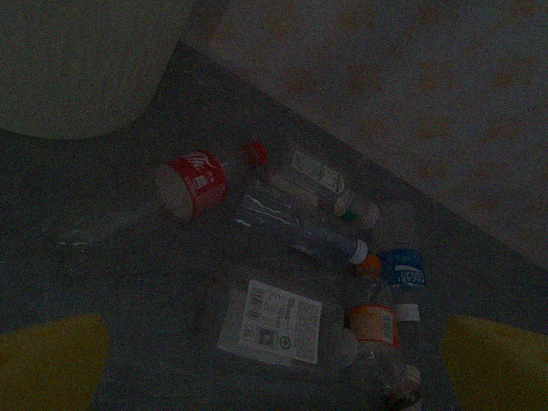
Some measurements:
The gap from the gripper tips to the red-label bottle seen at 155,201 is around 25.0cm.
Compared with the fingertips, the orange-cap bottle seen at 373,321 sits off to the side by 11.0cm right.
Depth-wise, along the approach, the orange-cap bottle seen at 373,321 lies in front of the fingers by 21.1cm.
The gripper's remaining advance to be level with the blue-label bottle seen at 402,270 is 27.9cm.
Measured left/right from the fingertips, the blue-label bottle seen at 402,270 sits 16.1cm right.
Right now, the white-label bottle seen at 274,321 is 23.3cm from the gripper tips.
